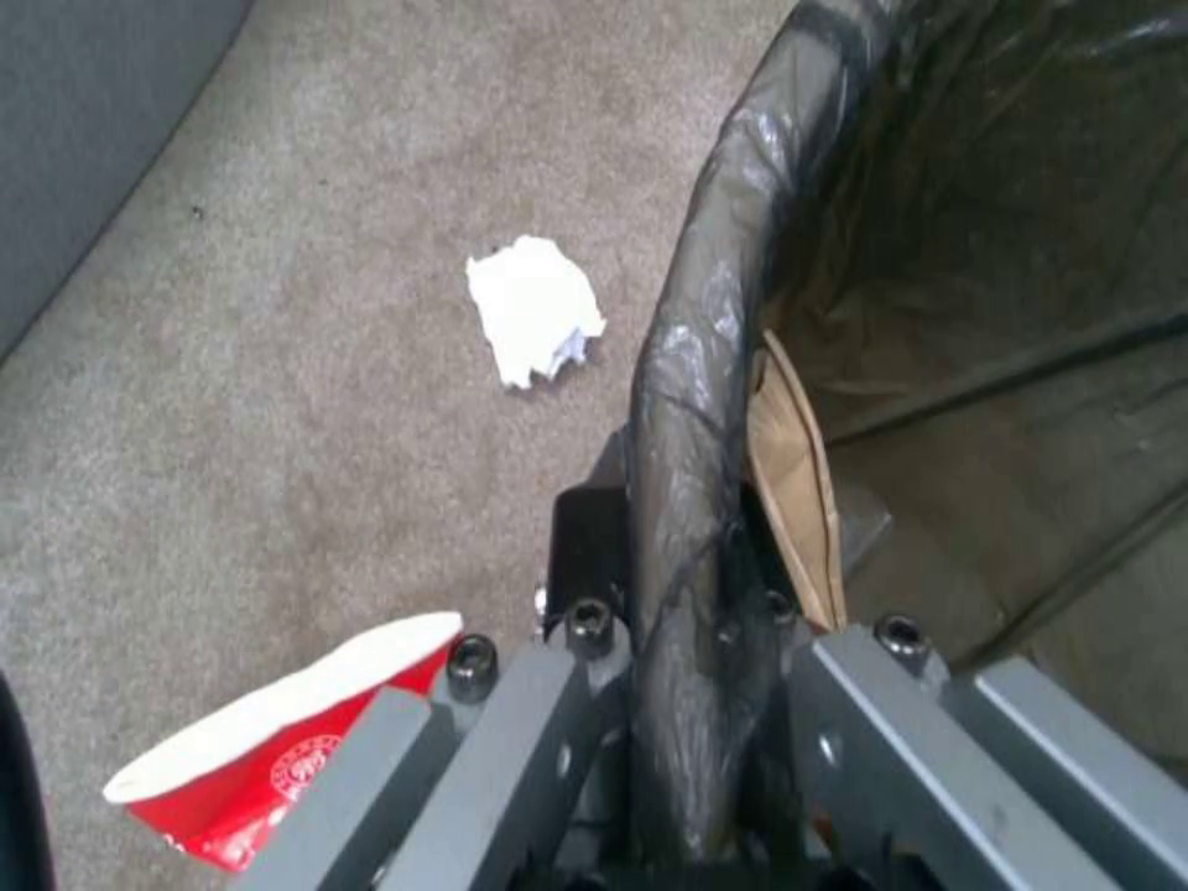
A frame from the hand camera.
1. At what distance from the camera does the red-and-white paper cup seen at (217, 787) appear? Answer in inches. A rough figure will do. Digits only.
12
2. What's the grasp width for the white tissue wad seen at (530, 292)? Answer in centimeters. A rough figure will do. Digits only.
9
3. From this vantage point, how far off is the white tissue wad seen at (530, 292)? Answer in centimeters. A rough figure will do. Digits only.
49
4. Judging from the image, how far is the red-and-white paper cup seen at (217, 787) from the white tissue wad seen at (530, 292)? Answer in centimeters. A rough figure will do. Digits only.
32
